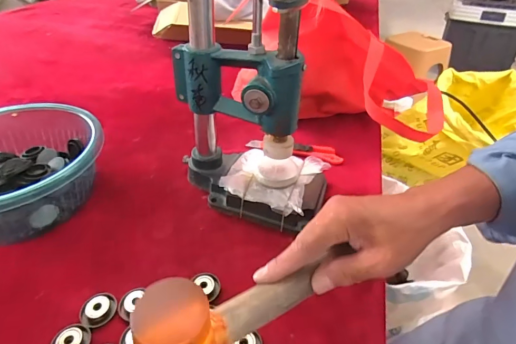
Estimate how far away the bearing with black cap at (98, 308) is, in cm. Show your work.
Edges: (80, 311), (115, 311)
Real span: about 3.5 cm
Span in the image = 115 - 80 = 35 px
Focal length: about 340 px
Distance = focal length * real span / span in the image = 340 * 3.5 / 35 = 34.0 cm
